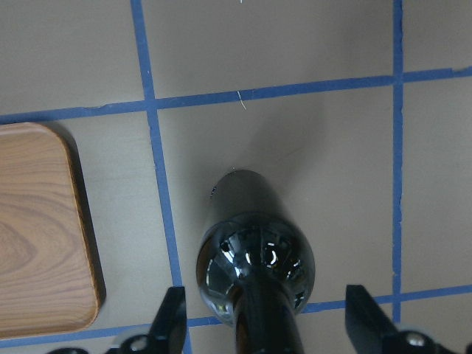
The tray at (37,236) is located 28.8cm from the end effector's fingertips.
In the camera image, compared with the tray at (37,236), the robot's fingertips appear lower.
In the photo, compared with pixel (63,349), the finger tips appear higher.
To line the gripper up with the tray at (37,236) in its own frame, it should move 21.8cm left and 2.2cm down.
